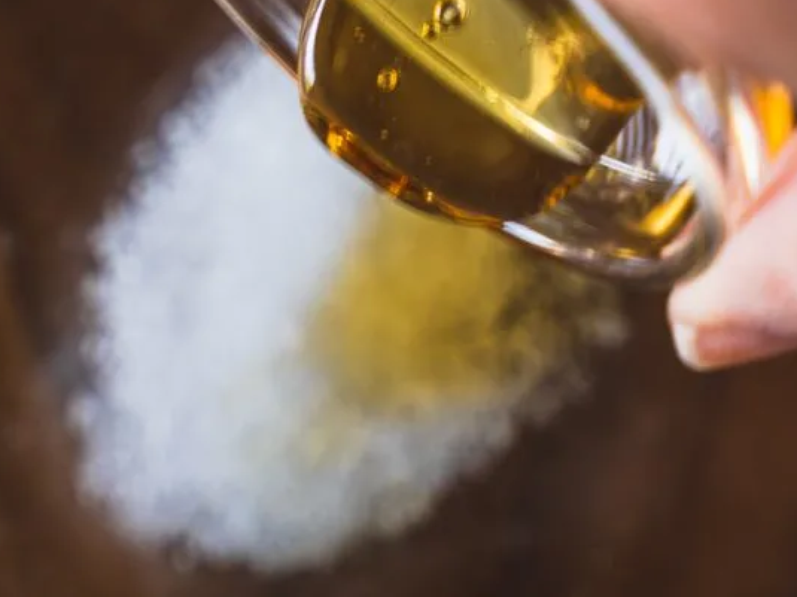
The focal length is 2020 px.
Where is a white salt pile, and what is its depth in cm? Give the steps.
Location: (303, 341)
Edges: (97, 291), (560, 401)
Span in pixels = √((560 − 97)² + (401 − 291)²) = 476 px
True span ≈ 5.0 cm
Distance from the camera = focal length × true span ÷ span in pixels = 2020 × 5.0 ÷ 476 = 21.2 cm
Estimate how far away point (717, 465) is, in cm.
21.3
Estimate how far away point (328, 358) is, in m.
0.212
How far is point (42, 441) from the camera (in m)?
0.216
